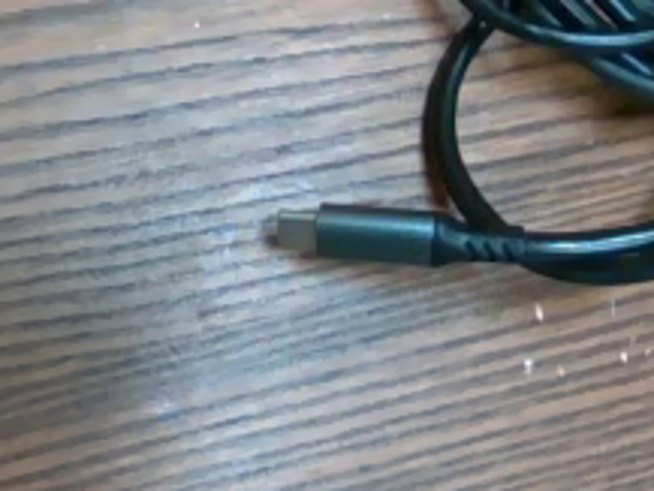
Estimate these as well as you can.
**Question:** Please compute the straight-line distance between point [330, 356] and point [628, 405].
A: 1.6in
B: 2.4in
**Answer:** B

**Question:** Kindly provide the distance between point [100, 417] and point [504, 100].
A: 6.2in
B: 9.6in
C: 4.0in
D: 2.6in
**Answer:** C

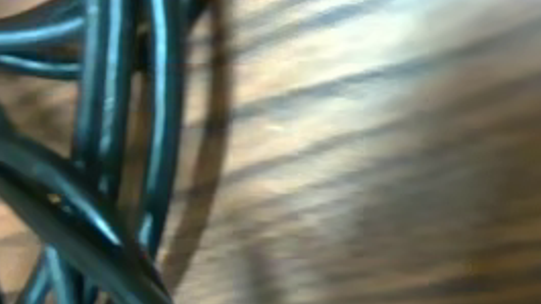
**Question:** Please compute the straight-line distance between point [366, 13] and point [284, 192].
A: 1.2in
B: 0.6in
**Answer:** A

**Question:** Kindly provide the distance between point [227, 298] and point [388, 7].
A: 1.5in
B: 2.2in
C: 3.1in
**Answer:** B

